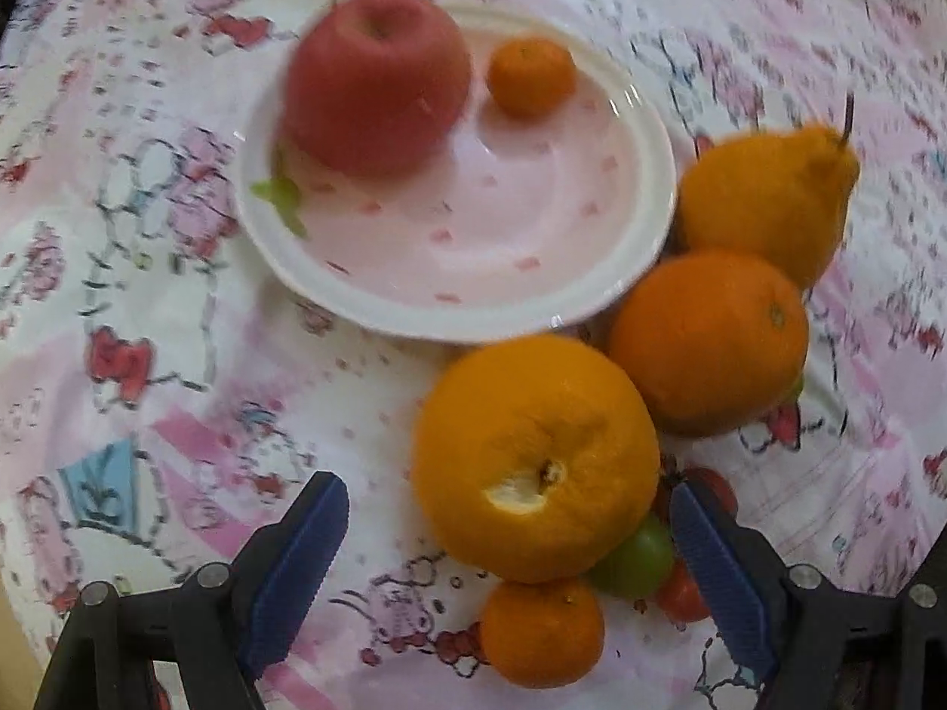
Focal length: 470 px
If the orange near (536, 456) were pushed straight toward the apple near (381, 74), which way would it move from the camera's view, right or left?
Left.
Horizontally speaking, is the orange near (536, 456) between the apple and the left edge of the image?
No.
